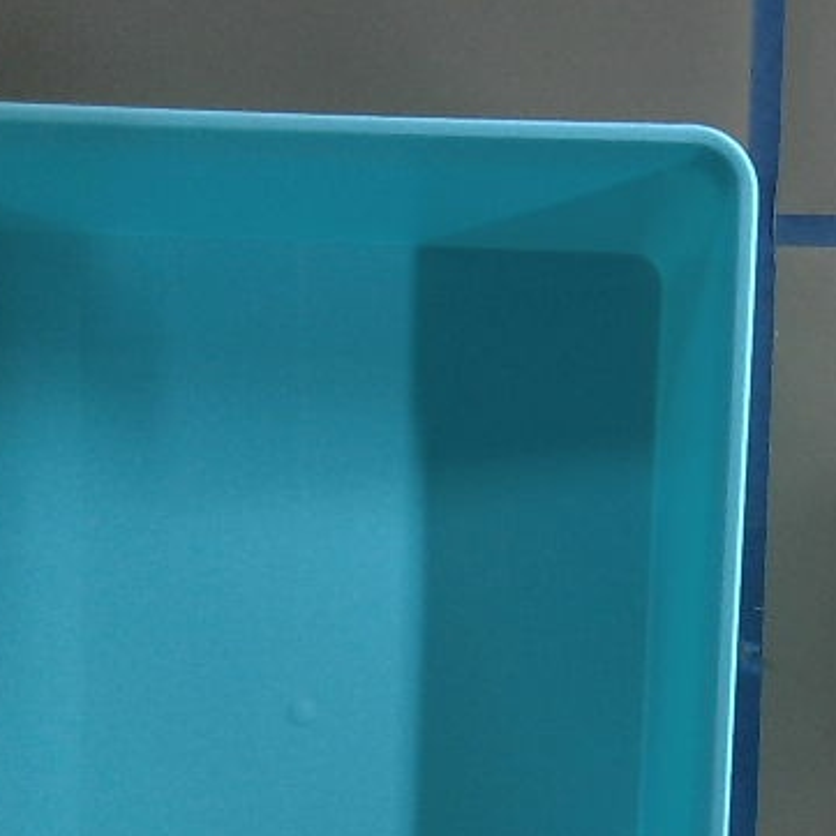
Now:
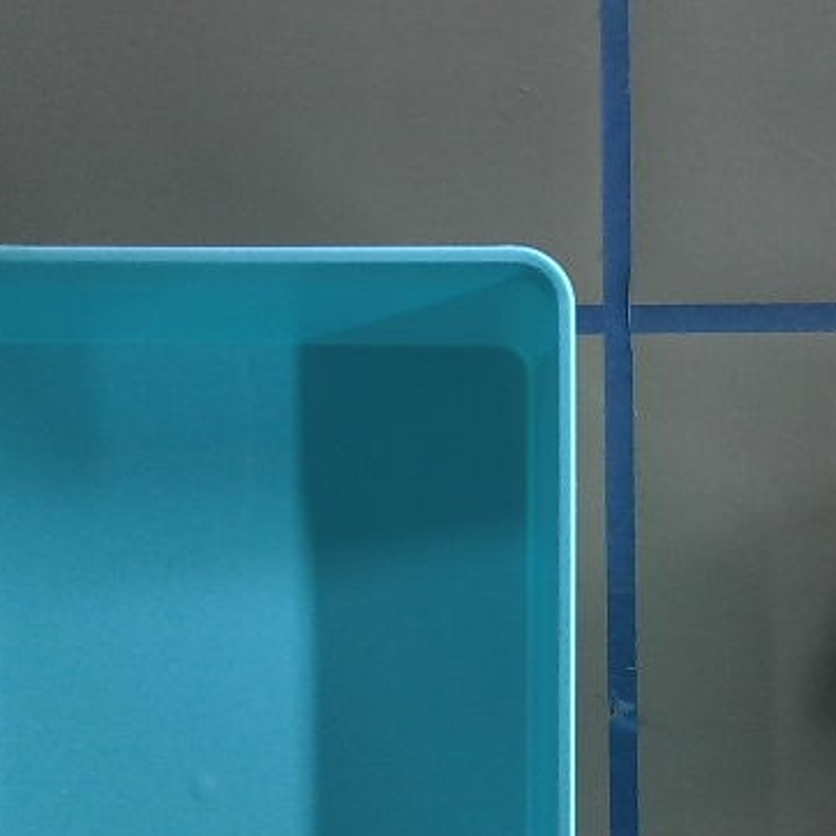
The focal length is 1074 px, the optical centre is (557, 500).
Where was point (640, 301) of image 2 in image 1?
[787, 210]
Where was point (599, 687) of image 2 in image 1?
hidden
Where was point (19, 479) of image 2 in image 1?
[115, 381]
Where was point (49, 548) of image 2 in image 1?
[145, 456]
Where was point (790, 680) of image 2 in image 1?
out of view
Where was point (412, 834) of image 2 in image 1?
[518, 774]
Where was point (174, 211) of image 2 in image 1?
[286, 96]
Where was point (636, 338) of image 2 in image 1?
[779, 250]
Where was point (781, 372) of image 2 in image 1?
out of view
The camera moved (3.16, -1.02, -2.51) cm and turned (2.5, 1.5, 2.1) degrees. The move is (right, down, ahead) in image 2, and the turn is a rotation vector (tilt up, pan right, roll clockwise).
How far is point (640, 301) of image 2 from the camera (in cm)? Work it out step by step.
Same point in image 1: (787, 210)
Lens distortion: small
Without the rotation = (787, 210) rotated by (-2.5, -1.5, -2.1) degrees = (746, 253)
Shift in x = 746 - 640 = 106 px
Pixels from centre = 746 - 557 = 189 px
Depth = (focal length * move right - pixels from centre * move ahead) / shift = (1074 * 3.16 - 189 * (-2.51)) / 106 = (3393.84 - (-474.39)) / 106 = 3868.23 / 106 = 36.5 cm
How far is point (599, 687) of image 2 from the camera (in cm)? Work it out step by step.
Same point in image 1: hidden, so can't triangulate
Depth ≈ 37.1 cm
